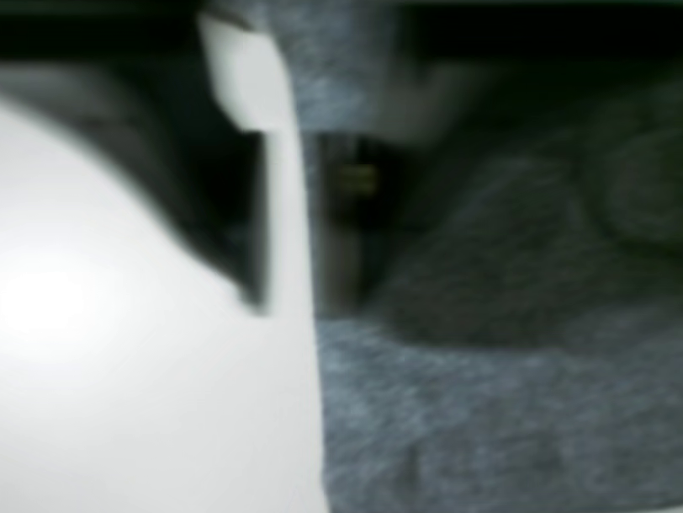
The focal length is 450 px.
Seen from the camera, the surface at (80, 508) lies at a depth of 14.8 centimeters.
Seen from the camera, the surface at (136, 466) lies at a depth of 15.1 centimeters.
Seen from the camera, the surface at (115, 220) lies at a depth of 16.9 centimeters.
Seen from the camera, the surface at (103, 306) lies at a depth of 16.2 centimeters.
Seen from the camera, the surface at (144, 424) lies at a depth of 15.3 centimeters.
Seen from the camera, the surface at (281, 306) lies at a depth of 16.3 centimeters.
